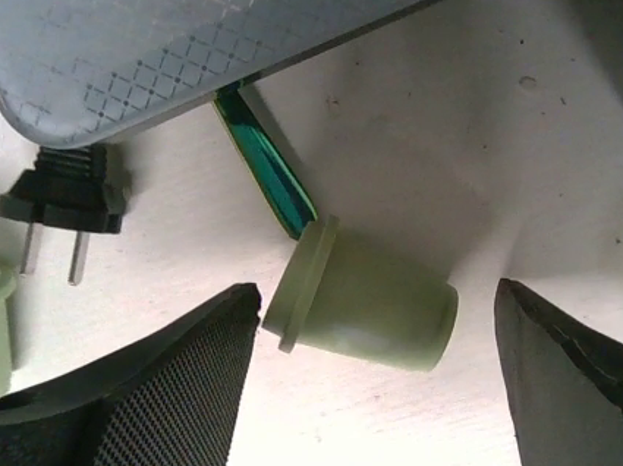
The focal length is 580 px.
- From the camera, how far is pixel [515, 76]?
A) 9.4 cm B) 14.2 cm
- B)
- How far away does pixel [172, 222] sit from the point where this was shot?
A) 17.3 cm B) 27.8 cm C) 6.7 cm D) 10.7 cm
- A)
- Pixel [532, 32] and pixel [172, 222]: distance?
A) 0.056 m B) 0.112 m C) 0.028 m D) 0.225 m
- B)
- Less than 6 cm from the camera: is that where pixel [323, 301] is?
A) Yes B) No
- B)
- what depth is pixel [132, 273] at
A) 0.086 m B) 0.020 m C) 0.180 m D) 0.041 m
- C)
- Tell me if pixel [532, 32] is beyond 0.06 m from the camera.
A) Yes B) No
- A)
